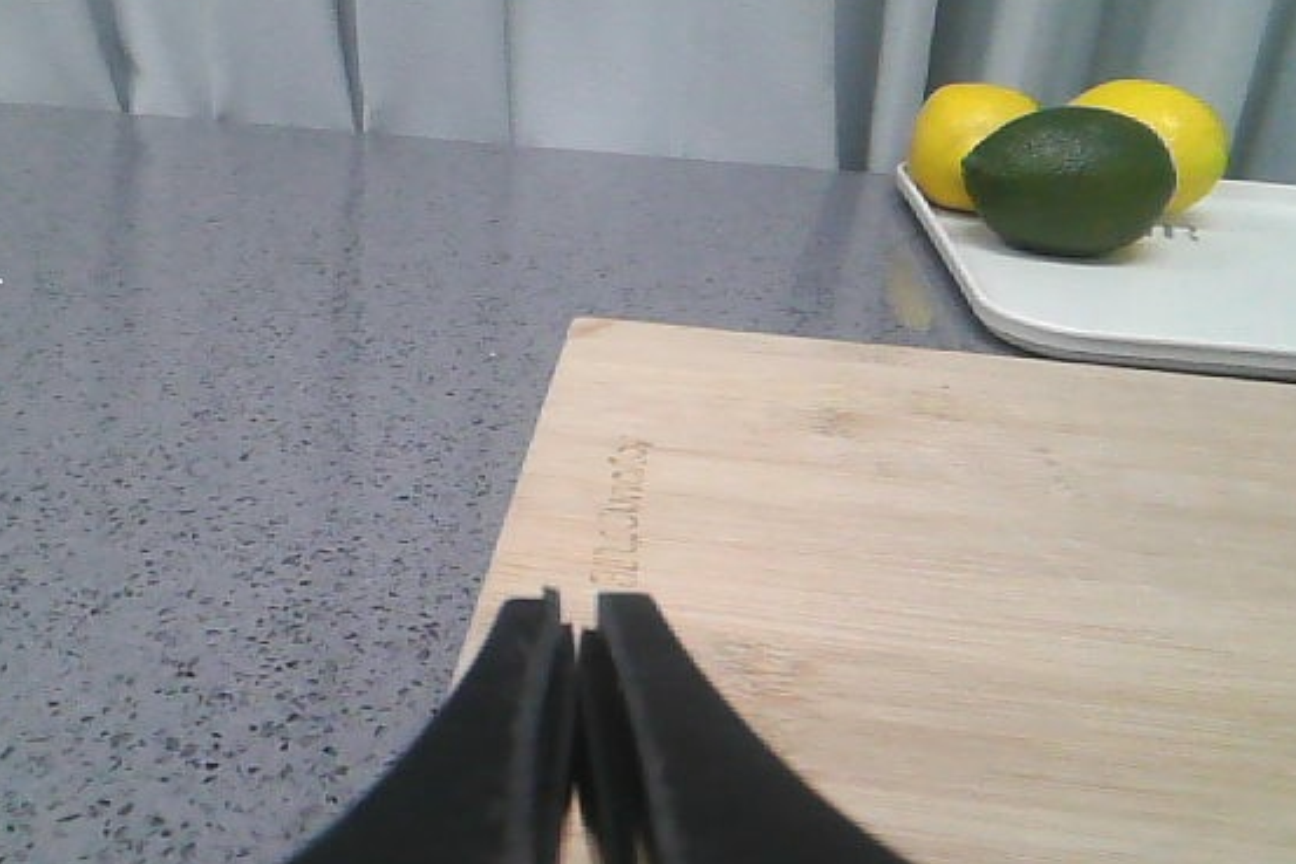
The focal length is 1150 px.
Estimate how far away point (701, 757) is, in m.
0.086
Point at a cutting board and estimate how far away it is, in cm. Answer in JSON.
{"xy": [1008, 595], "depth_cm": 24.5}
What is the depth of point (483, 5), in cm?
63.7
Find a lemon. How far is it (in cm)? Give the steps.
Location: (962, 115)
Edges: (925, 194), (993, 85)
Size in the image = √((993 − 925)² + (194 − 85)²) = 128 px
True size ≈ 6.0 cm
Depth = focal length × true size / size in the image = 1150 × 6.0 / 128 = 53.9 cm
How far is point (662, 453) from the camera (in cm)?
29.3
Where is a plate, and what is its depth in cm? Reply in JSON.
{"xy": [1217, 293], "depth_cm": 48.5}
